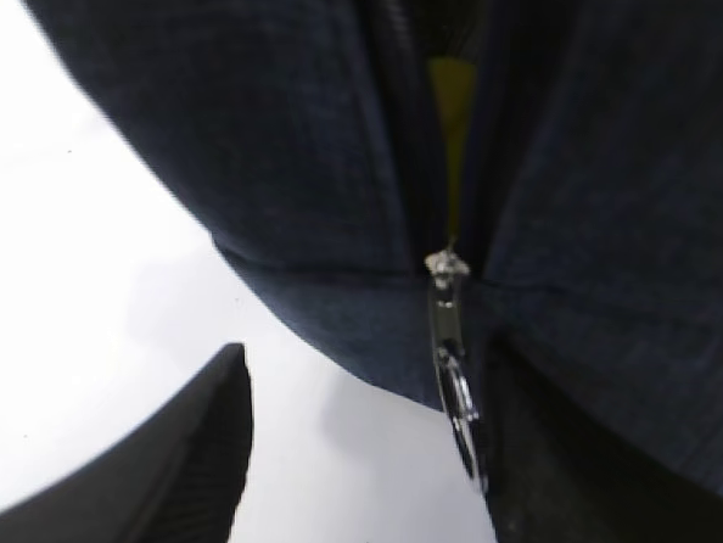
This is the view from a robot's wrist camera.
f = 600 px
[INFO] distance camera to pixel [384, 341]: 127 mm
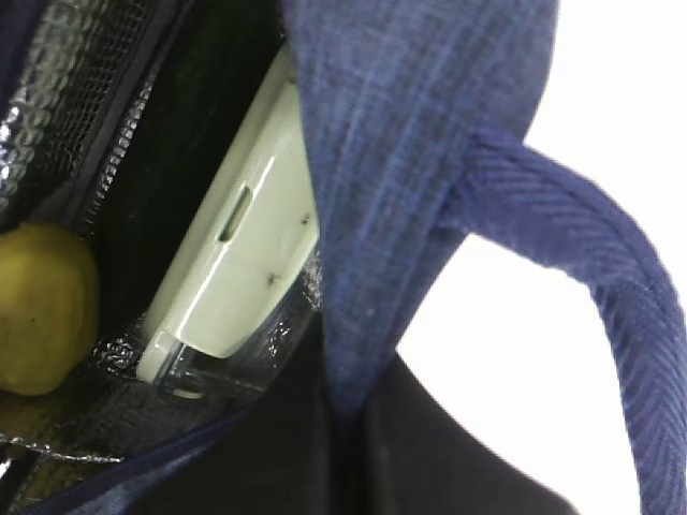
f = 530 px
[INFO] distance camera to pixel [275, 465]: 65 mm
